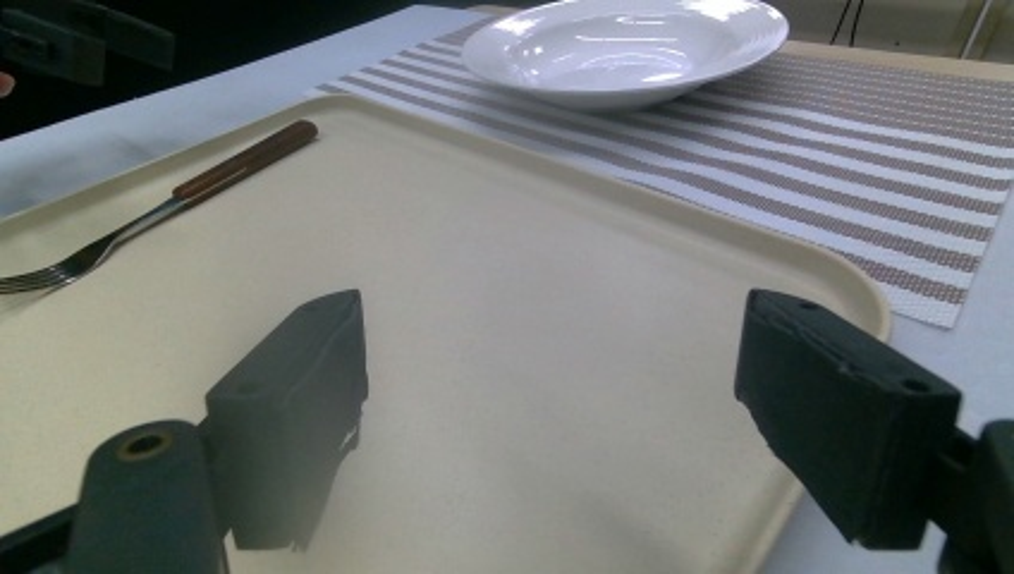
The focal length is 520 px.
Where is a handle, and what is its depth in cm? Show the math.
Location: (297, 135)
Edge pixels: (181, 199), (315, 125)
Span in the image = √((315 - 181)² + (199 - 125)²) = 153 px
Physical span ≈ 9.5 cm
Distance = focal length · physical span / span in the image = 520 · 9.5 / 153 = 32.3 cm
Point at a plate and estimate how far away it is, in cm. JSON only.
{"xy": [596, 53], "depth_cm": 40.0}
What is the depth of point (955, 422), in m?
0.064
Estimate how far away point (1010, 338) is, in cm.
16.8
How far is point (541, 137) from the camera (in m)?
0.316
